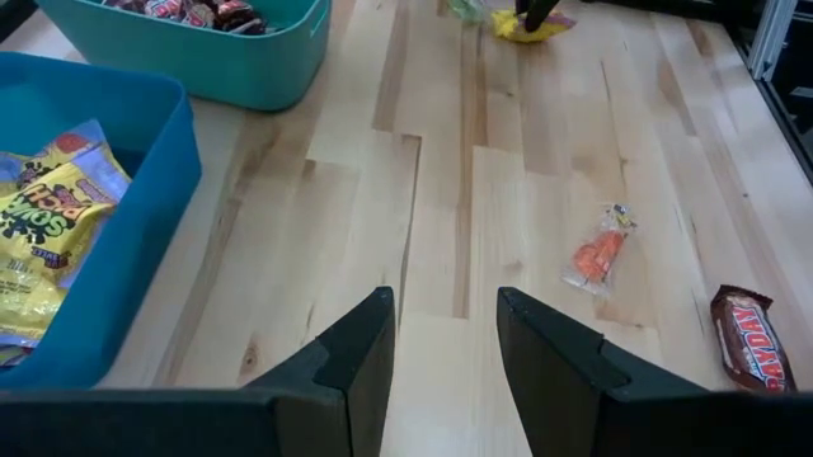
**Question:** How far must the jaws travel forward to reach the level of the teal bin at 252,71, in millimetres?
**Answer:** 213

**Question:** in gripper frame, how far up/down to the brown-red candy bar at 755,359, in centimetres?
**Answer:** down: 10.3

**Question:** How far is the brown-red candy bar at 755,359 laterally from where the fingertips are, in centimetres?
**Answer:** right: 20.1

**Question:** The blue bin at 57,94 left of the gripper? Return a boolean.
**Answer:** True

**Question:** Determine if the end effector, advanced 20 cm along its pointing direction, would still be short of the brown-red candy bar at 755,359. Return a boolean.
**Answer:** False

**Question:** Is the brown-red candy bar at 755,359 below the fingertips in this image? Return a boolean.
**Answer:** True

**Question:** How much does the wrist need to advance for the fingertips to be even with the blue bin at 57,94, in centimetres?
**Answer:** 18.1

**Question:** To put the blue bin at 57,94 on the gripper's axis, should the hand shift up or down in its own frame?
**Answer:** up

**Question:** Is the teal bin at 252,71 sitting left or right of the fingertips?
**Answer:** left

